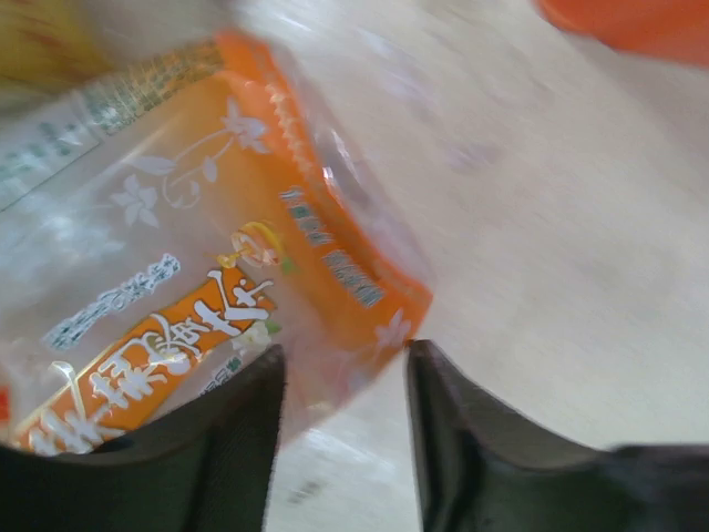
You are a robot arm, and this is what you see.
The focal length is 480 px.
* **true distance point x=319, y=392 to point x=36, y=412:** 10.0 centimeters.
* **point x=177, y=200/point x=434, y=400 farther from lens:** Point x=177, y=200.
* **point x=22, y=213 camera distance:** 17.5 centimeters.
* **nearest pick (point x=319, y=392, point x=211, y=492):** Point x=211, y=492.
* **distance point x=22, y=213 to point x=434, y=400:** 16.2 centimeters.
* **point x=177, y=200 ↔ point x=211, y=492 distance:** 12.4 centimeters.
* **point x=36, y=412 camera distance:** 17.1 centimeters.
